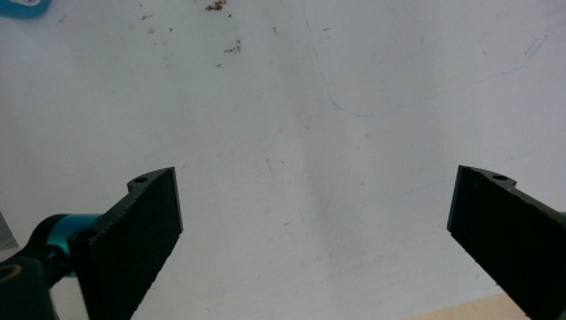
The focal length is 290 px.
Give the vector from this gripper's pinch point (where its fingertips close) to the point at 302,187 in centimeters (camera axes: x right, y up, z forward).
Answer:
(0.8, -1.7, 13.6)

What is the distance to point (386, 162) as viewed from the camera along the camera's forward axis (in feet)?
0.800

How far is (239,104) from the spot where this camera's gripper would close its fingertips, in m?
0.139

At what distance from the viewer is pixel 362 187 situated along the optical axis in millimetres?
248

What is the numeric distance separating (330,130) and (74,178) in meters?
0.221

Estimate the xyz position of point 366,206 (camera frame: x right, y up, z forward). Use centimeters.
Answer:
(7.3, -4.0, 25.2)

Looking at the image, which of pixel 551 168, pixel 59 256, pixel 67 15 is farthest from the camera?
pixel 551 168

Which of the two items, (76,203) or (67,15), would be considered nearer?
(67,15)

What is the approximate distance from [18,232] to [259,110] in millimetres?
241

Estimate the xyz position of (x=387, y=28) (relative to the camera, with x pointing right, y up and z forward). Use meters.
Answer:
(0.081, 0.101, 0.223)

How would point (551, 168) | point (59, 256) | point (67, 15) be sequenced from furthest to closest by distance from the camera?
point (551, 168), point (67, 15), point (59, 256)

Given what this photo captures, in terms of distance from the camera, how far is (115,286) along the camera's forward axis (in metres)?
0.065

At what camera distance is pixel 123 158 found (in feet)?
0.795

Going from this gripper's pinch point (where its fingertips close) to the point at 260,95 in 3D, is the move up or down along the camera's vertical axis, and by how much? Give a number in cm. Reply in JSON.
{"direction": "up", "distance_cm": 5.8}

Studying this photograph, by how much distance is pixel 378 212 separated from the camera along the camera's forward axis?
0.253 m

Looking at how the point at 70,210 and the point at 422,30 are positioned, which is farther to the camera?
the point at 70,210

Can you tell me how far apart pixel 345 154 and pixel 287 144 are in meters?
0.048

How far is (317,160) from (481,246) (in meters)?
0.162

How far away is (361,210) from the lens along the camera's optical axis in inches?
9.93

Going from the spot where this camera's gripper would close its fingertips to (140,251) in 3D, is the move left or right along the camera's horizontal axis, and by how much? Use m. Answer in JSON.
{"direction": "left", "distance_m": 0.046}

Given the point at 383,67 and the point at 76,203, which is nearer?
the point at 383,67

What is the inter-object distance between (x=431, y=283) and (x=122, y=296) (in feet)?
0.920

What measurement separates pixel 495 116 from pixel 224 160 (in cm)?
22.6

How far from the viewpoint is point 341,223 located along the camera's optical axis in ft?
0.836

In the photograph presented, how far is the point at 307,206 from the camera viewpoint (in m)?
0.251

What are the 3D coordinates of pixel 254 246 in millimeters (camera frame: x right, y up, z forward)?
(-25, -77, 259)

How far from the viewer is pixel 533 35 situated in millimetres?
224
